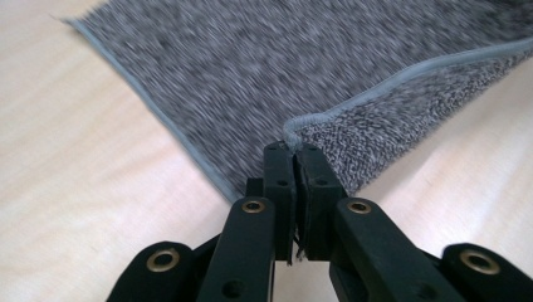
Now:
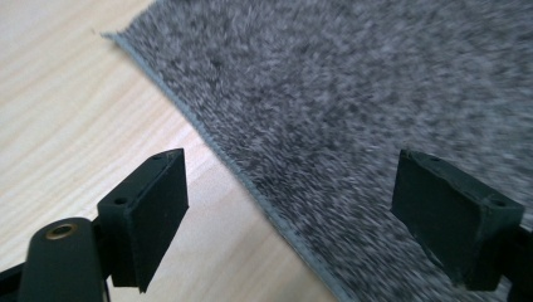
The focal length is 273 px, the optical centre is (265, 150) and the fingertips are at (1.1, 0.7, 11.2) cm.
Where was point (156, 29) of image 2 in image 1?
[114, 18]
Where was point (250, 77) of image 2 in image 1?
[194, 54]
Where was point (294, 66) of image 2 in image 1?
[234, 45]
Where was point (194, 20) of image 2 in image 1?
[149, 11]
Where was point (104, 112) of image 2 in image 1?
[59, 87]
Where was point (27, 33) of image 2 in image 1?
out of view
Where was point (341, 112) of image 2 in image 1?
[270, 80]
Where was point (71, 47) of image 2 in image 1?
[30, 31]
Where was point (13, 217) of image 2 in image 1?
out of view
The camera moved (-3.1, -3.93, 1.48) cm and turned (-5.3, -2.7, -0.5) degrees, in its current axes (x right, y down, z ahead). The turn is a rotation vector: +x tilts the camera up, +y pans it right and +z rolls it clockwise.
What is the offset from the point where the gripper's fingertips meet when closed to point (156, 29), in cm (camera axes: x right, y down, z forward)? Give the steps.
In image 1: (114, 18)
Lens distortion: small
Corrected for the turn = (114, 18) rotated by (5.3, 2.7, 0.5) degrees = (125, -12)
Disparity in y = -12 - 29 = -41 px
Pixels from centre = -12 - 150 = -162 px
Depth = (focal length * move down - pixels from centre * move ahead) / disparity = (273 * (-3.93) - (-162) * 1.48) / (-41) = (-1072.89 - (-239.76)) / (-41) = -833.13 / (-41) = 20.3 cm
Right of the camera = (x - centre x) * depth / focal length = (156 - 265) * 20.3 / 273 = -8.1 cm
Down from the camera = (y - centre y) * depth / focal length = (29 - 150) * 20.3 / 273 = -9.0 cm
From the fingertips = (right, down, depth) - fingertips = (-8.1, -9.0, 20.3) - (1.1, 0.7, 11.2) = (-9.2, -9.7, 9.1) cm
Is that point where the fingertips would close? no
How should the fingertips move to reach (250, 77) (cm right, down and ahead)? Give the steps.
In image 1: (194, 54)
Lens distortion: small
Corrected for the turn = (194, 54) rotated by (5.3, 2.7, 0.5) degrees = (206, 25)
Disparity in y = 25 - 77 = -52 px
Pixels from centre = 25 - 150 = -125 px
Depth = (focal length * move down - pixels from centre * move ahead) / disparity = (273 * (-3.93) - (-125) * 1.48) / (-52) = (-1072.89 - (-185)) / (-52) = -887.89 / (-52) = 17.1 cm
Right of the camera = (x - centre x) * depth / focal length = (250 - 265) * 17.1 / 273 = -0.9 cm
Down from the camera = (y - centre y) * depth / focal length = (77 - 150) * 17.1 / 273 = -4.6 cm
From the fingertips = (right, down, depth) - fingertips = (-0.9, -4.6, 17.1) - (1.1, 0.7, 11.2) = (-2.0, -5.3, 5.9) cm
Is that point where the fingertips would close? no
